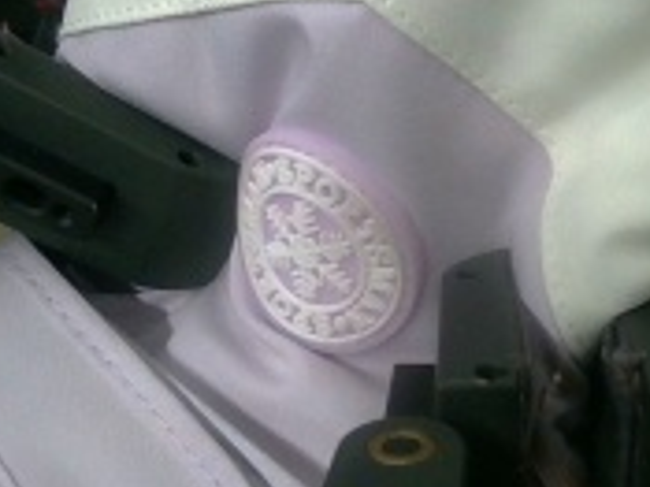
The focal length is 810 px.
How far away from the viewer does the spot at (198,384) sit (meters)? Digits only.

0.102

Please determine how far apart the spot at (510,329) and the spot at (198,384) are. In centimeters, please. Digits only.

4.1

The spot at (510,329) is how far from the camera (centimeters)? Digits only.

8.1

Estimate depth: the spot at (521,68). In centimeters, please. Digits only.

8.1

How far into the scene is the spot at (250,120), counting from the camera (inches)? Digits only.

3.8

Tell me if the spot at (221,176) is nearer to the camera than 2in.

No

